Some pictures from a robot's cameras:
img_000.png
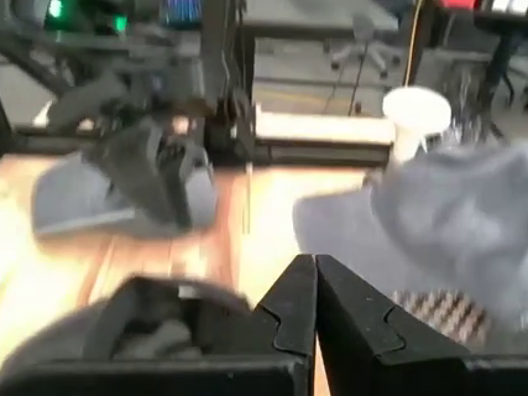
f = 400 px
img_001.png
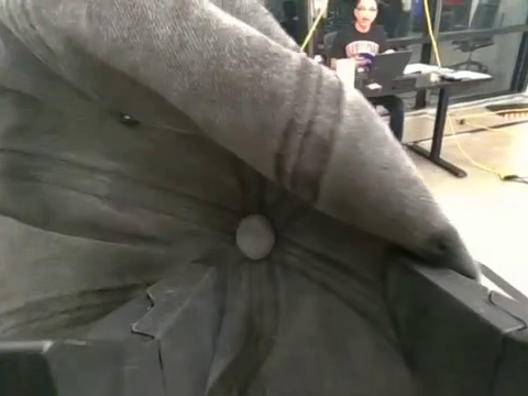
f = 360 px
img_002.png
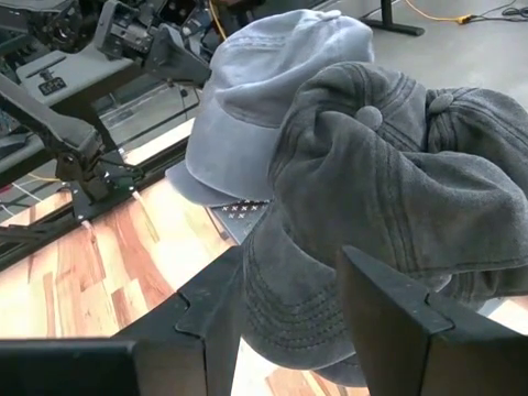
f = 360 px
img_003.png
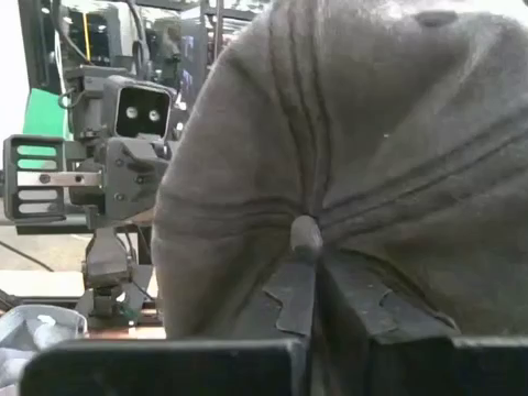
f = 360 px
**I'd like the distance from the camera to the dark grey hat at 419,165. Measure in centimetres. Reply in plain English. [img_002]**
From the lens, the dark grey hat at 419,165 is about 18.1 cm away.

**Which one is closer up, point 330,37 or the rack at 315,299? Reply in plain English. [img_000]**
Of the rack at 315,299 and point 330,37, the one nearer the lens is the rack at 315,299.

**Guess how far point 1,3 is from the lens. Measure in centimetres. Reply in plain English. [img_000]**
The distance from the camera to point 1,3 is 28.4 cm.

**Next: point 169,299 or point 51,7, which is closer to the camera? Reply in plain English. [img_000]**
In the depth comparison of point 169,299 and point 51,7, the closer one is point 51,7.

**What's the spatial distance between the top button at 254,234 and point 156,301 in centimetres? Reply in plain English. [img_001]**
The actual distance between the top button at 254,234 and point 156,301 is close to 4.1 cm.

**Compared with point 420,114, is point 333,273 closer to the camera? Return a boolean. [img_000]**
true

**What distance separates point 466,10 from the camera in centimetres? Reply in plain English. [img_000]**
The range from the camera to point 466,10 is 204.5 cm.

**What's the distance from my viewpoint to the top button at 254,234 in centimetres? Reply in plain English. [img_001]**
Seen from the camera, the top button at 254,234 lies at a depth of 10.6 cm.

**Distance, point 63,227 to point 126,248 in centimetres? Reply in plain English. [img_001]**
Taking depth into account, point 63,227 and point 126,248 are 1.9 cm apart.

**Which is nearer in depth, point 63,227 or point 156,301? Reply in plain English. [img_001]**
Comparing point 63,227 and point 156,301, the smaller distance from the camera belongs to point 156,301.

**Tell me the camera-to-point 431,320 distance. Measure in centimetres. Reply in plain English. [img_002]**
Point 431,320 lies at roughly 6.2 cm from the camera.

